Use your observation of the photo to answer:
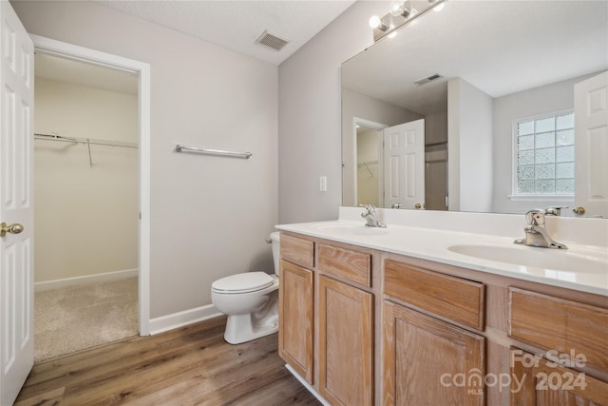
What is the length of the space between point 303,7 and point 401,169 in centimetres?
135

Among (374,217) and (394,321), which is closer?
(394,321)

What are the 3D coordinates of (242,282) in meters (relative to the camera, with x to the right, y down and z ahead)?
(-0.45, 0.59, 1.89)

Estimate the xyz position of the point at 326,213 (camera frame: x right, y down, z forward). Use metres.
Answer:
(0.18, 0.09, 2.09)

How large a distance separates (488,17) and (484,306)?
4.18ft

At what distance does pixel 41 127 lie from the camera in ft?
9.25

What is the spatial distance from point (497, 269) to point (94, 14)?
270cm

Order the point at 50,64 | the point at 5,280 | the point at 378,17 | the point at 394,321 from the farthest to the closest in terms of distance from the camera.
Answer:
the point at 50,64 → the point at 378,17 → the point at 5,280 → the point at 394,321

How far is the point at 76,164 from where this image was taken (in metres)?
3.00

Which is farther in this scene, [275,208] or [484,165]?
[275,208]

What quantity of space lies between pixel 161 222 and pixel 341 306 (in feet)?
5.29

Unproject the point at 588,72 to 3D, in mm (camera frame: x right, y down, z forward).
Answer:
(1051, -481, 945)

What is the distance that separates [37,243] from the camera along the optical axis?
281 cm

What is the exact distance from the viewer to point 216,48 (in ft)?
7.47

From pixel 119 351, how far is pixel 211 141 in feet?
5.59

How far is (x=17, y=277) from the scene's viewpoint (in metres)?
1.34

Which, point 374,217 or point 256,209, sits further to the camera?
point 256,209

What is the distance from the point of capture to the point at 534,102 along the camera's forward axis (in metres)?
1.07

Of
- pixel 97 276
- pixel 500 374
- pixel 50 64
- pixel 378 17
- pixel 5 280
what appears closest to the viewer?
pixel 500 374

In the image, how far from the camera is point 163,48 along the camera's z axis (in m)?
2.04

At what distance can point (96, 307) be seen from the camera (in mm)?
2418

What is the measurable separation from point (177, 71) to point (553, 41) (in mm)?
2341

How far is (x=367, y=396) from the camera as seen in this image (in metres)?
1.00
